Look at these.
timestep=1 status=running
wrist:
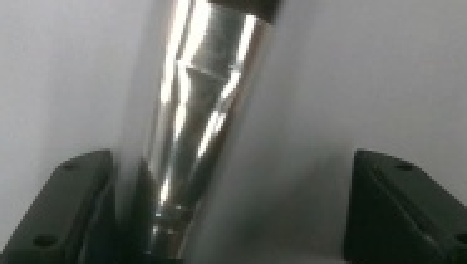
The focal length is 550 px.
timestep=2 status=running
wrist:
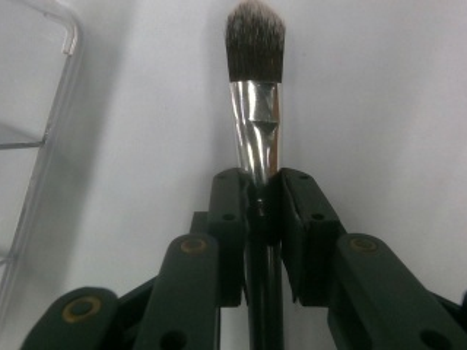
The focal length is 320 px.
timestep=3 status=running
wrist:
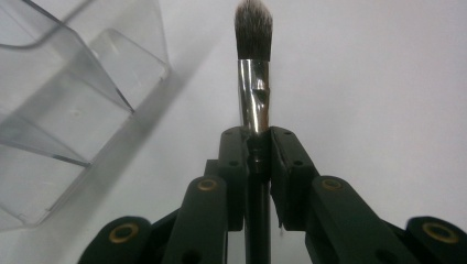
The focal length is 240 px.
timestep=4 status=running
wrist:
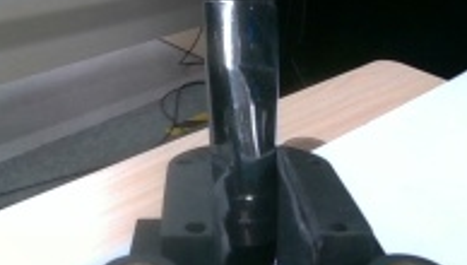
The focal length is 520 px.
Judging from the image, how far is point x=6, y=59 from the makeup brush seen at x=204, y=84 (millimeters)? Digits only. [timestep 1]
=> 39
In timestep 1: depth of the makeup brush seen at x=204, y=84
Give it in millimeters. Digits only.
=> 88
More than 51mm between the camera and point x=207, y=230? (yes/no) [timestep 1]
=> Yes.
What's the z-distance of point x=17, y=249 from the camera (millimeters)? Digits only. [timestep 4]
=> 328
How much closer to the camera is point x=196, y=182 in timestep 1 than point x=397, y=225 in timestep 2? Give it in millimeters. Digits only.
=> 21
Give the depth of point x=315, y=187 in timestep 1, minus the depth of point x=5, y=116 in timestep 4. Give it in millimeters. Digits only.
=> -1585
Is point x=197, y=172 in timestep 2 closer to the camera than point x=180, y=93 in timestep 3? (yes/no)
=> Yes.
